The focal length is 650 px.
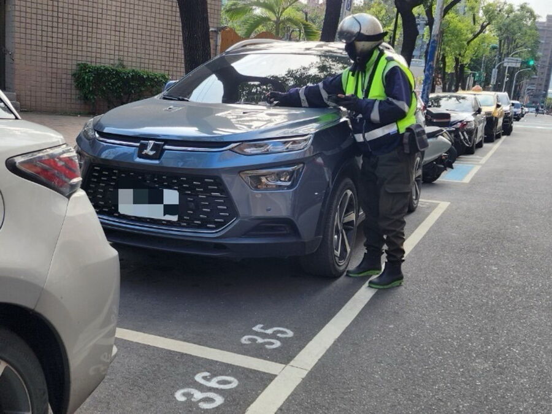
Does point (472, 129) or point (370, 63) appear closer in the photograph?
point (370, 63)

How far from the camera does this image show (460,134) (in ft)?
47.8

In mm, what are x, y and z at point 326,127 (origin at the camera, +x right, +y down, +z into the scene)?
(357, -563, 4562)

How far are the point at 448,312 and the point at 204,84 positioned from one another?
9.15 feet

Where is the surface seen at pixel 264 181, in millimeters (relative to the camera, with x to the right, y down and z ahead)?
(-76, -163, 4086)

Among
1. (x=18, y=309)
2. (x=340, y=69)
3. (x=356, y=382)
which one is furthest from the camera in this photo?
(x=340, y=69)

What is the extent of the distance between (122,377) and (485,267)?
347cm

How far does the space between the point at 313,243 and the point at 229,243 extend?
0.63m

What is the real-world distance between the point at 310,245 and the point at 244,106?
1.32 meters

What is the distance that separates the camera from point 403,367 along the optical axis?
349 cm

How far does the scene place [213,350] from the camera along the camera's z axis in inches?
141

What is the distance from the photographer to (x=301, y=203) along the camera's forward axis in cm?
420

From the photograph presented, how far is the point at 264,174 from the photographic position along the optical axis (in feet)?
13.4

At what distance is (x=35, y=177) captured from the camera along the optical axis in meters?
2.11

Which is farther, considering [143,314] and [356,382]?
[143,314]

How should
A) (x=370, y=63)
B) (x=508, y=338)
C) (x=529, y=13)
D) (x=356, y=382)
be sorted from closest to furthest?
1. (x=356, y=382)
2. (x=508, y=338)
3. (x=370, y=63)
4. (x=529, y=13)

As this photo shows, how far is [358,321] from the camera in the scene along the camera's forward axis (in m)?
4.15

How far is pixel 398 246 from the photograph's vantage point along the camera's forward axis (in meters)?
4.84

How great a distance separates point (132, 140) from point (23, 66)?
10826 mm

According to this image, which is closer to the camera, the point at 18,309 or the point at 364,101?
the point at 18,309

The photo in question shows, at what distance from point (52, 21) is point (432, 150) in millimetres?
9418

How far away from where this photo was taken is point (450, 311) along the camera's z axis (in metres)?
4.42

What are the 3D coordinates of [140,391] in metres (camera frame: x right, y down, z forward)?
(-0.65, 0.88, 3.08)
